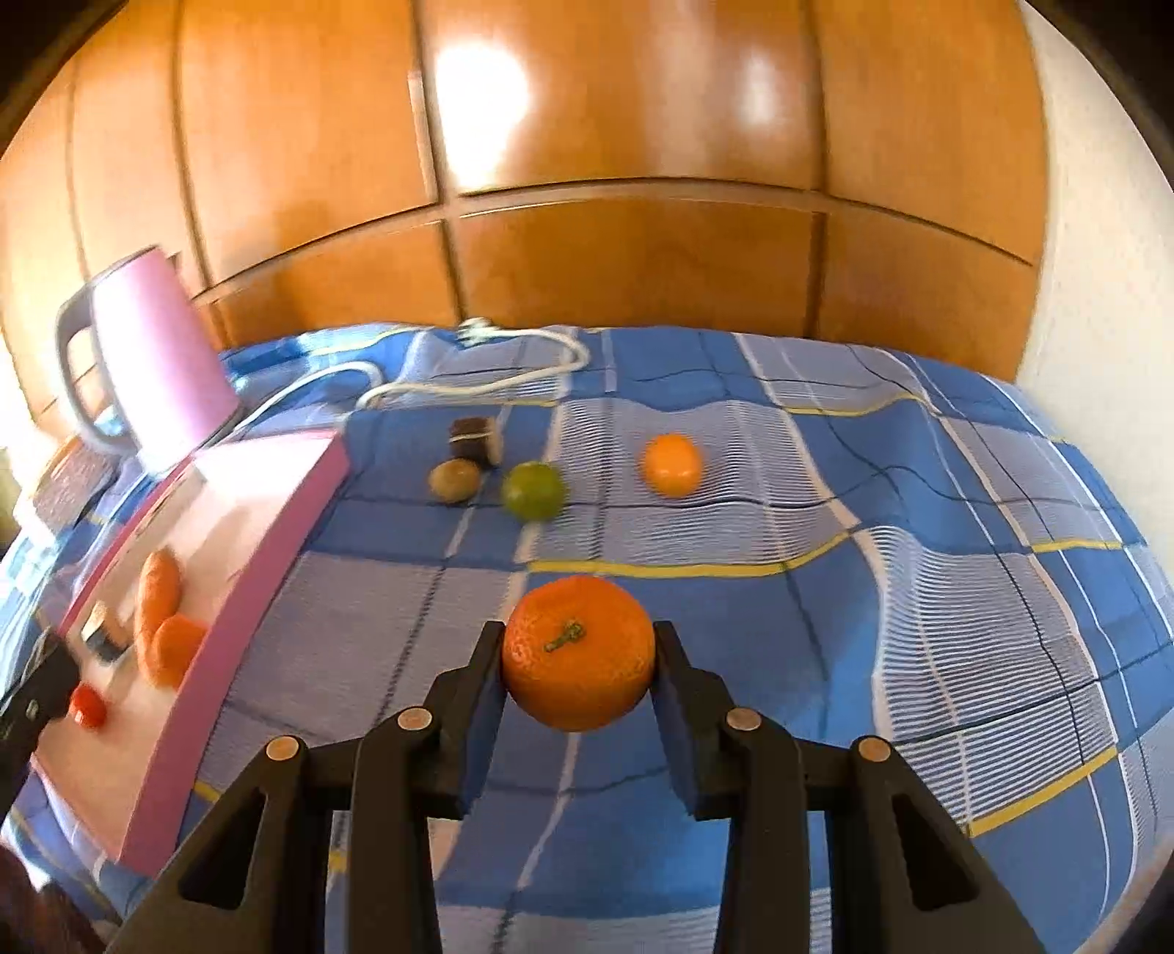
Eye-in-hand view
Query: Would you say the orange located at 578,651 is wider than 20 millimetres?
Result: yes
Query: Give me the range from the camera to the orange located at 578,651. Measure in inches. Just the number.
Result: 3.7
